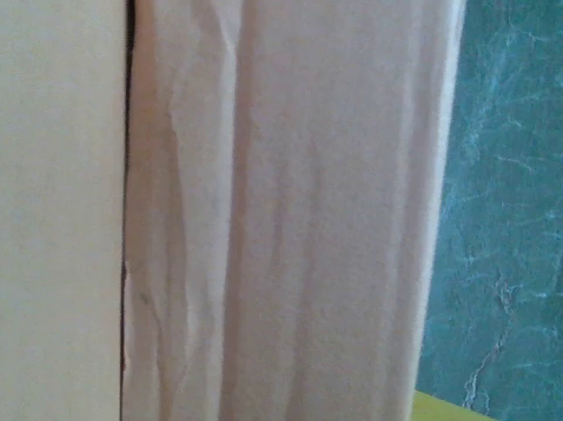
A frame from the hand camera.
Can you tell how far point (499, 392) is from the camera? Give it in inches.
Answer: About 6.8 in from the camera.
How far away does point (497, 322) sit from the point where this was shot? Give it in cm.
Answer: 17.1 cm from the camera.
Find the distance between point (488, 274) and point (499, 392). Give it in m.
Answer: It's about 0.045 m.
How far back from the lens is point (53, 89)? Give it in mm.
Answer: 43 mm or so.
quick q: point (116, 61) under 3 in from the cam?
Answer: yes
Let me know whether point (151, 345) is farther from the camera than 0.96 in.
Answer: yes
